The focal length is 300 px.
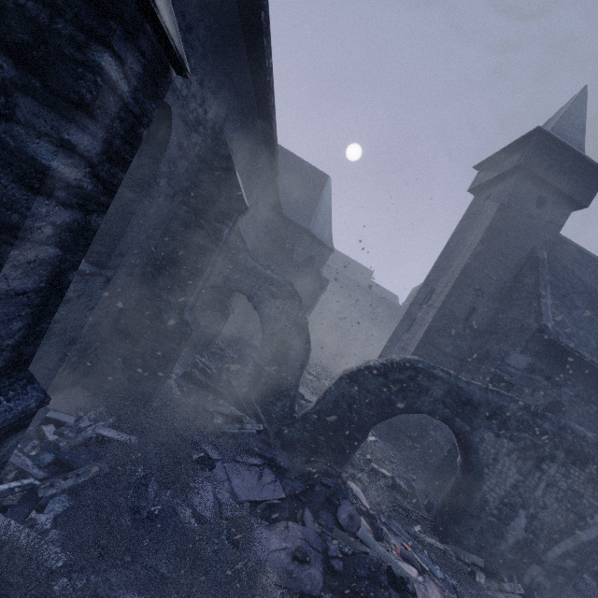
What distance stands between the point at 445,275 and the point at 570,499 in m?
9.65

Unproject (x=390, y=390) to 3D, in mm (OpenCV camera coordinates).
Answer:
(2297, 2297, 7539)

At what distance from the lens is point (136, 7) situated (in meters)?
1.77

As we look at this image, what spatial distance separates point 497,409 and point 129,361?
28.3 ft

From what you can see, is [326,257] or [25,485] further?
[326,257]

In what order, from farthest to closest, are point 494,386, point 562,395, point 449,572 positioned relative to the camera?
1. point 562,395
2. point 494,386
3. point 449,572

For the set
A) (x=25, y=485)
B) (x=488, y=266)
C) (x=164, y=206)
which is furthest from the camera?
(x=488, y=266)

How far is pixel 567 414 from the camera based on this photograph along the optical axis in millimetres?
11430

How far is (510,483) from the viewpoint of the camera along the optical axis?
7.41m

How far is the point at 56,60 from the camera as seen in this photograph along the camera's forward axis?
1.74 m

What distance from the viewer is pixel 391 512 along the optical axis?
313 inches

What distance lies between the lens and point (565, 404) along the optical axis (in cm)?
1141

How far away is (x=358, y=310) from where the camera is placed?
36.4 meters

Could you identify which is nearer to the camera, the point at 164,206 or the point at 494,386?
the point at 164,206

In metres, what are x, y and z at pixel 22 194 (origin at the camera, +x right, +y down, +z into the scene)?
(-1.64, -0.62, 1.78)

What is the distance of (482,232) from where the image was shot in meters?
13.7

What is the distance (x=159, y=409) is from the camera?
6.50 m

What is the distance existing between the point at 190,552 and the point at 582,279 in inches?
716

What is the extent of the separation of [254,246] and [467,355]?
11987 mm

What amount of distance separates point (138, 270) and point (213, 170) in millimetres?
2478

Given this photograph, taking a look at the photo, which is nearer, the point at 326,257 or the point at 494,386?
the point at 494,386

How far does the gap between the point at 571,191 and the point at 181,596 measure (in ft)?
61.9

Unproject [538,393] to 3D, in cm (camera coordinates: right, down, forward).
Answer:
(911, 361, 1137)
